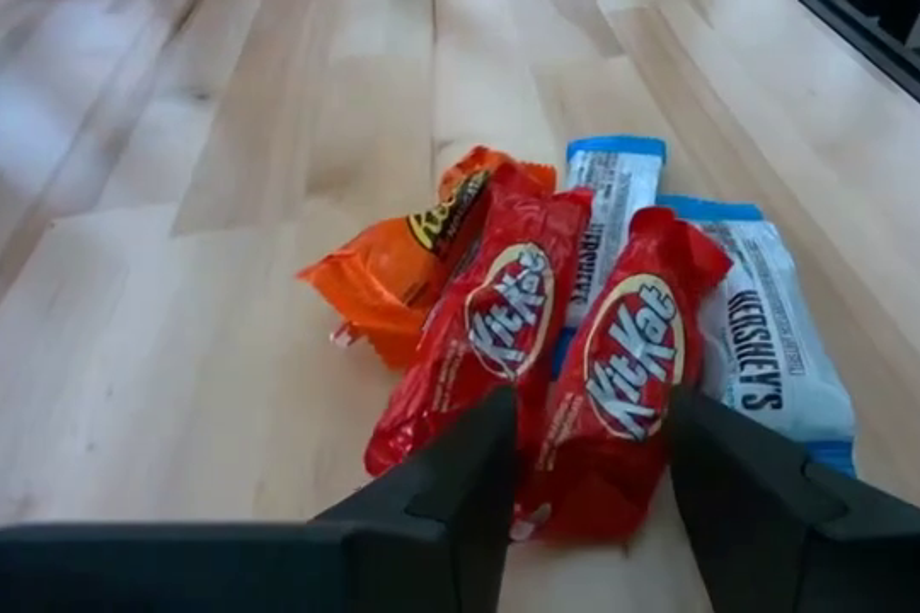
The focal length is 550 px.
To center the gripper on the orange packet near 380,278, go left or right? Left.
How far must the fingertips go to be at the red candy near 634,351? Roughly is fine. 14 mm.
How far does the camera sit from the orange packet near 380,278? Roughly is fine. 135 mm.
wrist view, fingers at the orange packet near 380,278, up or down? Up.
